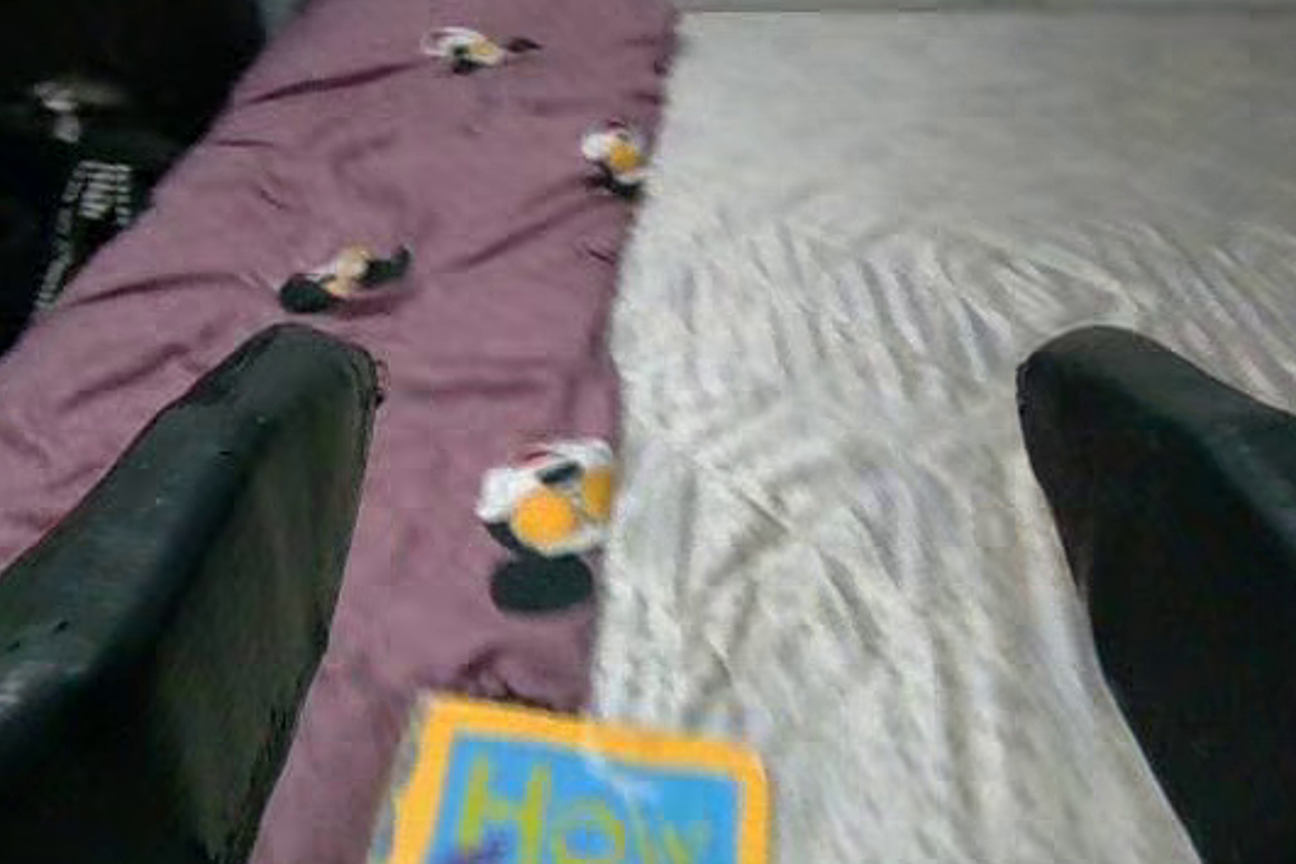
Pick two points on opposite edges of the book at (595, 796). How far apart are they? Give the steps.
Actual span ~ 16.0 cm
Edges: (391, 796), (767, 796)
Span in pixels = 767 - 391 = 376 px
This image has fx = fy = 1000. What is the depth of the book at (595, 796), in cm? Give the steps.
Distance from the camera = focal length * actual span / span in pixels = 1000 * 16.0 / 376 = 42.6 cm
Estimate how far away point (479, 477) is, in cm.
57.9
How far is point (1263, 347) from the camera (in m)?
0.690
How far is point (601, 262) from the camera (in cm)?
77.7
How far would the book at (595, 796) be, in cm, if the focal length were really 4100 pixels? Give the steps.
Distance from the camera = focal length * actual span / span in pixels = 4100 * 16.0 / 376 = 174.5 cm
